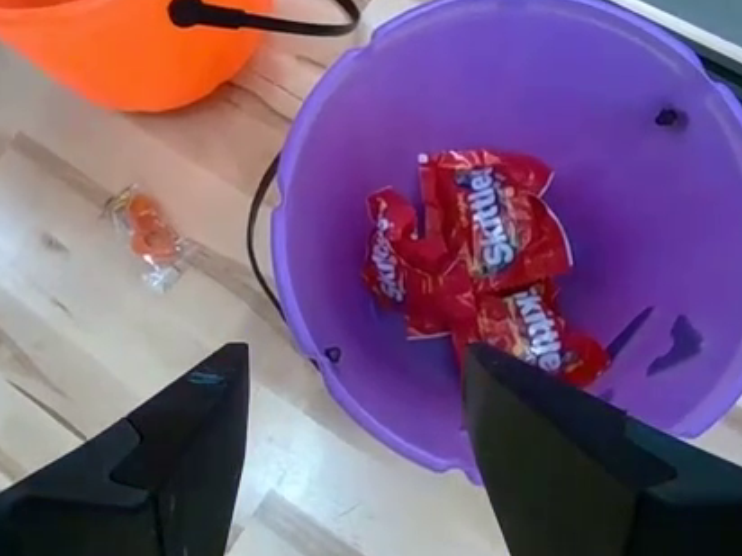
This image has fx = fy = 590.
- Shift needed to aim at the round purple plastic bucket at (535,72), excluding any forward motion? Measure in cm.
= right by 8.3, up by 4.9
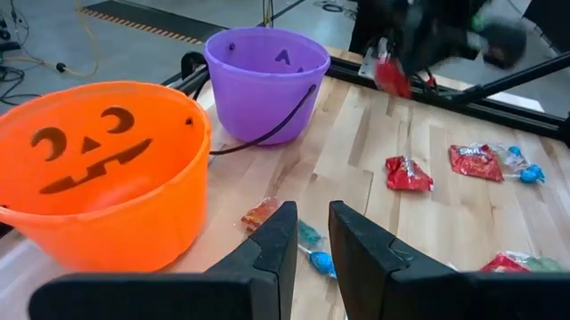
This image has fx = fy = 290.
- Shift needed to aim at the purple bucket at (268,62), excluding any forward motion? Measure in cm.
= left by 4.5, up by 4.8
